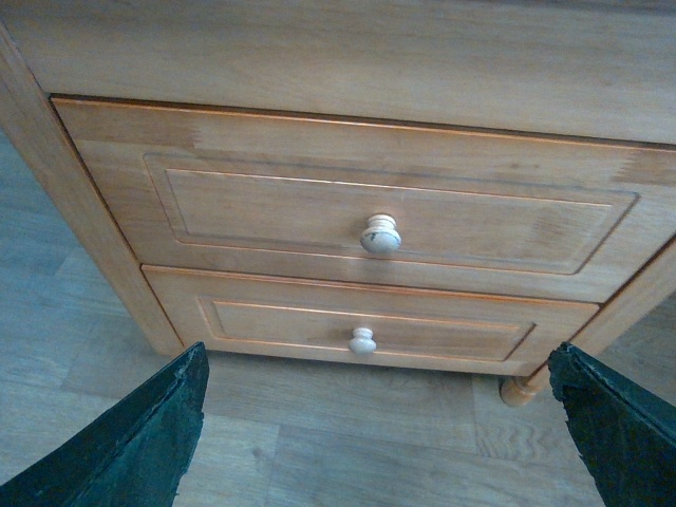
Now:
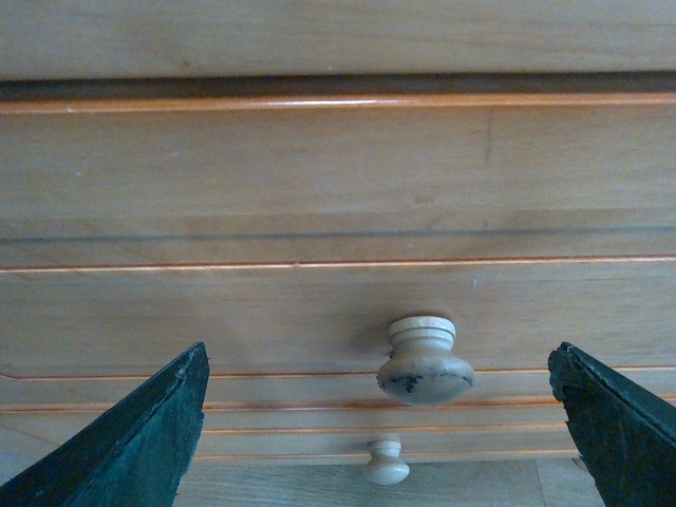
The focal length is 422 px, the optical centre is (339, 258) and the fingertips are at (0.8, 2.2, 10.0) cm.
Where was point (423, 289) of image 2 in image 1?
[380, 199]
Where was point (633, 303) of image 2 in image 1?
[470, 218]
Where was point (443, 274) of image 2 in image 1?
[388, 192]
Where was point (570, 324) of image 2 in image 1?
[447, 229]
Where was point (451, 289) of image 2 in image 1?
[393, 201]
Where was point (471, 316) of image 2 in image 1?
[402, 218]
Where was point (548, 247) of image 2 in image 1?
[428, 183]
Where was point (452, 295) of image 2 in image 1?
[393, 204]
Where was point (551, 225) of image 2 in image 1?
[426, 172]
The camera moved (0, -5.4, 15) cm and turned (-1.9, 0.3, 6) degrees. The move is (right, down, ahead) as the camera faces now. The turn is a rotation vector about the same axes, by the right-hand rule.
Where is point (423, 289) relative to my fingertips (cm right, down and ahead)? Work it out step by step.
Same point in image 1: (380, 199)
Lens distortion: small
With the camera's turn undone = (380, 199) rotated by (1.9, -0.3, -6) degrees = (371, 181)
Disparity in y = 181 - 289 = -108 px
Pixels from centre = 181 - 258 = -77 px
Depth = (focal length * move down - pixels from centre * move ahead) / disparity = (422 * (-5.4) - (-77) * 15) / (-108) = (-2278.8 - (-1155)) / (-108) = -1123.8 / (-108) = 10.4 cm
Right of the camera = (x - centre x) * depth / focal length = (423 - 339) * 10.4 / 422 = 2.1 cm
Down from the camera = (y - centre y) * depth / focal length = (289 - 258) * 10.4 / 422 = 0.8 cm
From the fingertips = (right, down, depth) - fingertips = (2.1, 0.8, 10.4) - (0.8, 2.2, 10.0) = (1.3, -1.4, 0.4) cm
Between the fingers? maybe
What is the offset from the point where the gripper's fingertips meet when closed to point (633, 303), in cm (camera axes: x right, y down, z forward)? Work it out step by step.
Same point in image 1: (470, 218)
Lens distortion: small
With the camera's turn undone = (470, 218) rotated by (1.9, -0.3, -6) degrees = (462, 191)
Disparity in x = 462 - 633 = -171 px
Pixels from centre = 462 - 339 = 123 px
Depth = (focal length * move right - pixels from centre * move ahead) / disparity = (422 * 0 - 123 * 15) / (-171) = (0 - 1845) / (-171) = -1845 / (-171) = 10.8 cm
Right of the camera = (x - centre x) * depth / focal length = (633 - 339) * 10.8 / 422 = 7.5 cm
Down from the camera = (y - centre y) * depth / focal length = (303 - 258) * 10.8 / 422 = 1.2 cm
From the fingertips = (right, down, depth) - fingertips = (7.5, 1.2, 10.8) - (0.8, 2.2, 10.0) = (6.7, -1.0, 0.8) cm
Between the fingers? no
